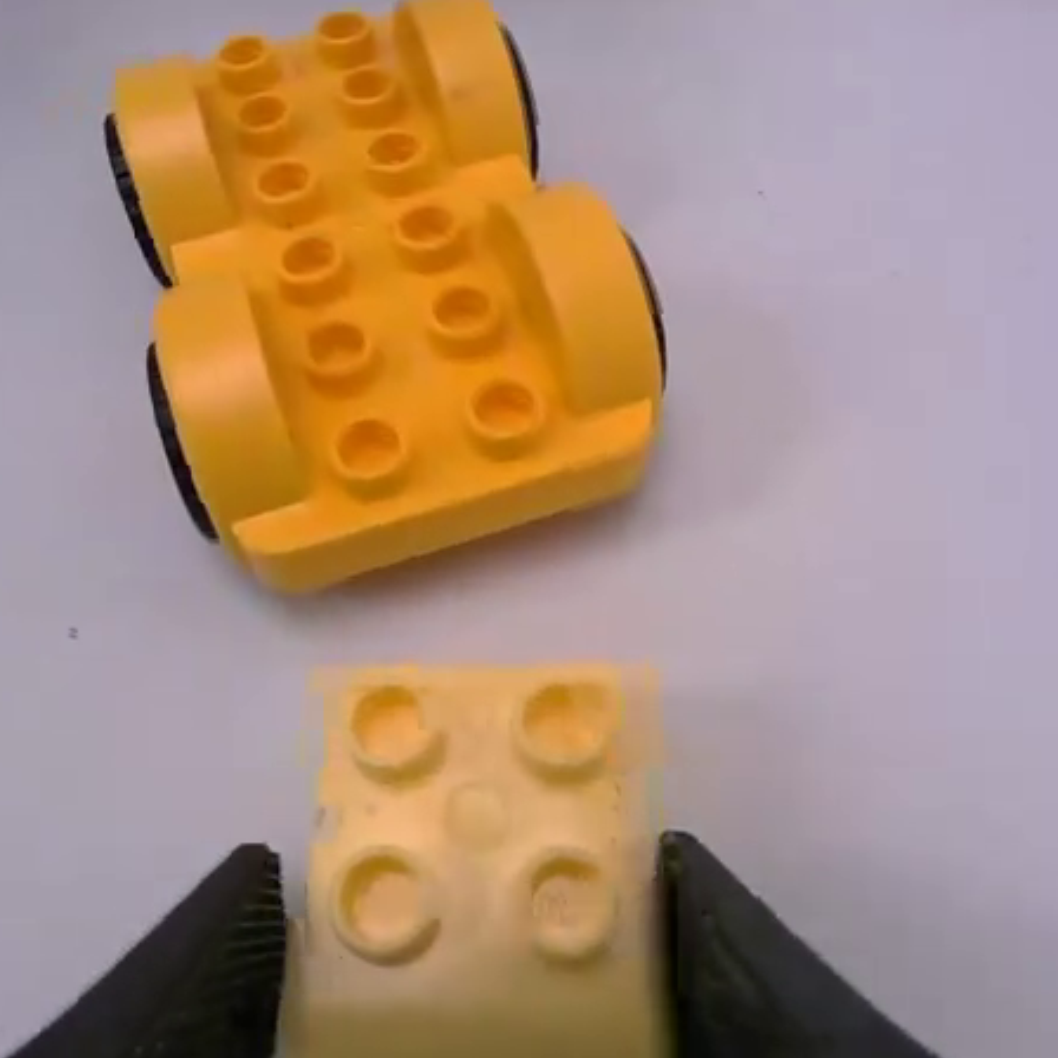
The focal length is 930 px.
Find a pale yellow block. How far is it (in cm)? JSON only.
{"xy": [480, 955], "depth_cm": 8.2}
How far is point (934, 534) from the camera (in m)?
0.121
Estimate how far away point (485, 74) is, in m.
0.130
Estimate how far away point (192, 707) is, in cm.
11.8
